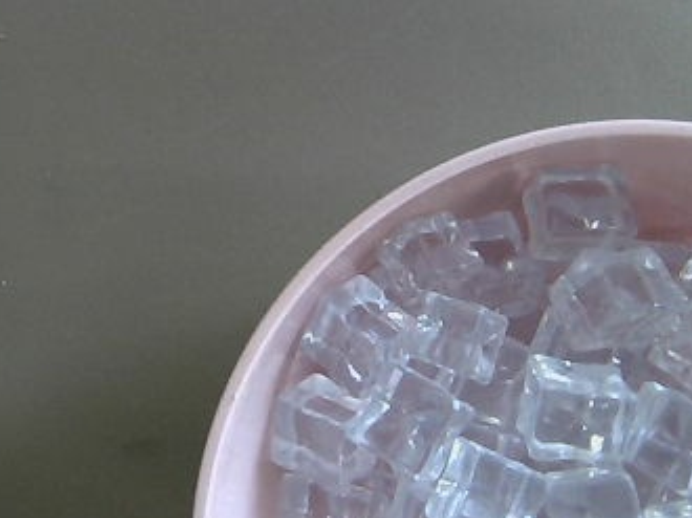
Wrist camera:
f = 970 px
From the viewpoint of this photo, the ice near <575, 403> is 0.257 m away.
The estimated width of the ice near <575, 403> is 0.027 m.
